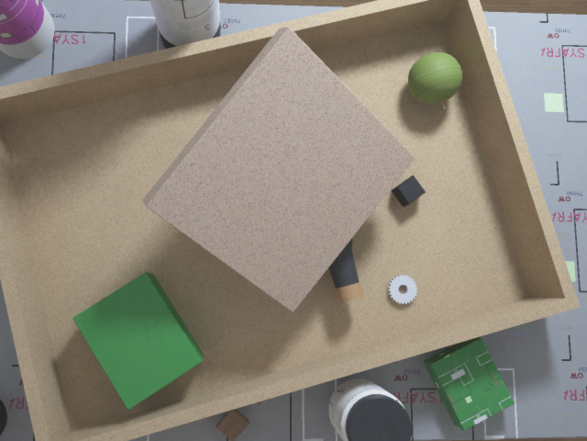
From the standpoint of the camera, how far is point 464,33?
700 mm

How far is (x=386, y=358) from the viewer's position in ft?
1.997

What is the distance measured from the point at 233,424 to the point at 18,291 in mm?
278

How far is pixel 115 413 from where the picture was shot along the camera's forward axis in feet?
2.099

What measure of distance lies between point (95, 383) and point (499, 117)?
0.566 meters

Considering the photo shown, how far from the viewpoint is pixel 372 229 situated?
0.699m

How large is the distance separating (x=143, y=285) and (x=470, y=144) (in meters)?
0.440

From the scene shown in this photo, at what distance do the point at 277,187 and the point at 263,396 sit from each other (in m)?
0.220

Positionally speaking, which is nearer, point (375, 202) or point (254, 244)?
point (254, 244)

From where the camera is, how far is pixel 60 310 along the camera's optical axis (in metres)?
0.648

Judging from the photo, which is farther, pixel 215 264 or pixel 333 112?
pixel 215 264

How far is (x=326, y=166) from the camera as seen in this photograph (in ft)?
1.911

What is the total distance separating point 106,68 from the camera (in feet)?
2.025

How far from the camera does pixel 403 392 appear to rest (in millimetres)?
680

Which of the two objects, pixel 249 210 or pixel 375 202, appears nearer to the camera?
pixel 249 210

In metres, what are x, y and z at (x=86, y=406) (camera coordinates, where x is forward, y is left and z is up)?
(0.637, 0.238, -0.214)

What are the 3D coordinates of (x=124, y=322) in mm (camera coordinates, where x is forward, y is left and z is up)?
(597, 182, -109)
